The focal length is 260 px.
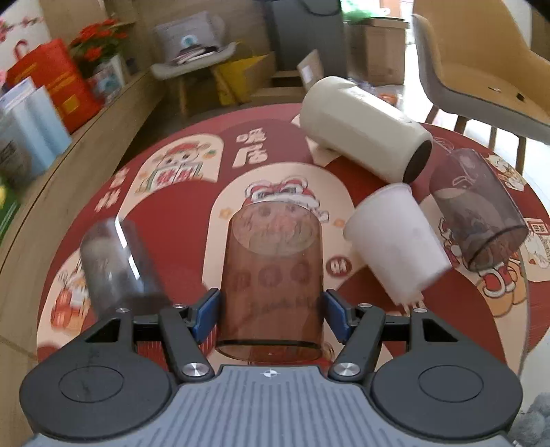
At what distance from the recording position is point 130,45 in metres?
1.153

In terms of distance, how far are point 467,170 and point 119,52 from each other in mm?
1458

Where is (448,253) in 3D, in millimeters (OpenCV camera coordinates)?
(157, 18, 189)

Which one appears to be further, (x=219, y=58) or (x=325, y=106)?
(x=219, y=58)

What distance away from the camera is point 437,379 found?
0.048 meters

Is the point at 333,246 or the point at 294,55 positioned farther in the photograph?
the point at 294,55

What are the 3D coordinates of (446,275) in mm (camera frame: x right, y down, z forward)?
(147, 35, 177)

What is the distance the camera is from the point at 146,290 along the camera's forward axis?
159 millimetres

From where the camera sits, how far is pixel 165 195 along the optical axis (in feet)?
1.016

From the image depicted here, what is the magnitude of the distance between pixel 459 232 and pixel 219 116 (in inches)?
16.89

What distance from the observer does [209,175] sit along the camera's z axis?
31.9 cm

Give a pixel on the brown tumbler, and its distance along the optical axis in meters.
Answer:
[272,285], 0.120 meters

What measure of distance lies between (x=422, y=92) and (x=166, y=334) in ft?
6.514

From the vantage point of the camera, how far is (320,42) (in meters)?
1.208

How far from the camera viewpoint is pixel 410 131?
0.198m

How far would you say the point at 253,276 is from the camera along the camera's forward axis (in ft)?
0.401

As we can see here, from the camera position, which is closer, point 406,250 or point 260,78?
point 406,250

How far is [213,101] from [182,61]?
48.5 centimetres
